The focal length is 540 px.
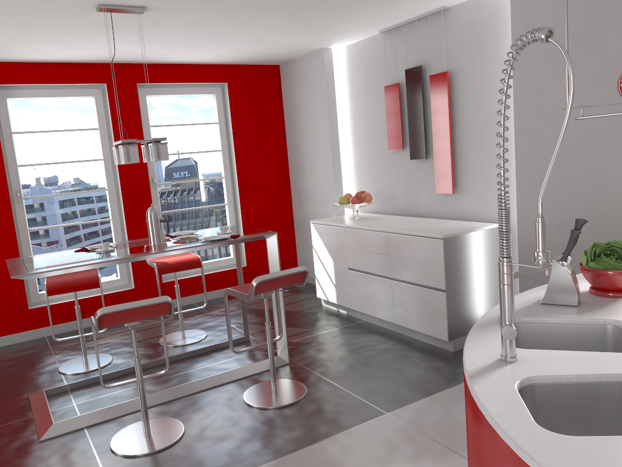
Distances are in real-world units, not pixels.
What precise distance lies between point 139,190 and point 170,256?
120 centimetres

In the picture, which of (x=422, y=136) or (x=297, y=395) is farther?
(x=422, y=136)

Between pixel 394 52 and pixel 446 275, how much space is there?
7.37 ft

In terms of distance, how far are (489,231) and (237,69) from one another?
348 centimetres

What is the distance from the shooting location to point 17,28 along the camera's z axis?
152 inches

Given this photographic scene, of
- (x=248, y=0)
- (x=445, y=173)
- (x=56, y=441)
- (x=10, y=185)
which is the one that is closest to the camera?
(x=56, y=441)

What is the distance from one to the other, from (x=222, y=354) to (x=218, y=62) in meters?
3.24

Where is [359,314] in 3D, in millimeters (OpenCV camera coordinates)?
(445, 741, 4960)

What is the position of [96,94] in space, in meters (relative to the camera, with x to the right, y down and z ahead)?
(-2.17, -1.40, 5.43)

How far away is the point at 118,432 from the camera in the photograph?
319 cm

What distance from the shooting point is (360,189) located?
571cm

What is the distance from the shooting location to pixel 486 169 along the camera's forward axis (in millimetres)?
4263

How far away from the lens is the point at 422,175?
4885 mm

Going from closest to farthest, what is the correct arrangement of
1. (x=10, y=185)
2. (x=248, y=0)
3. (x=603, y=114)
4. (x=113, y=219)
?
(x=603, y=114) → (x=248, y=0) → (x=10, y=185) → (x=113, y=219)

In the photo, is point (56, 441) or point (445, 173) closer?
point (56, 441)

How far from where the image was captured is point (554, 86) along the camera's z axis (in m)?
3.44

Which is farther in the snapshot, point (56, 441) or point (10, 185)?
point (10, 185)

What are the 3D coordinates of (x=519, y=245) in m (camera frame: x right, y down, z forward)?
(1.49, 0.09, 3.85)

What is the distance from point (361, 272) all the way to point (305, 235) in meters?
1.77

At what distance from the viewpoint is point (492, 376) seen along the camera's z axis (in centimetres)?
150

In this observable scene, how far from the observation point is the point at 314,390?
11.6 ft

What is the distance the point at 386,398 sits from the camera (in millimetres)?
3339

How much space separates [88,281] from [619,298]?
3.60 meters
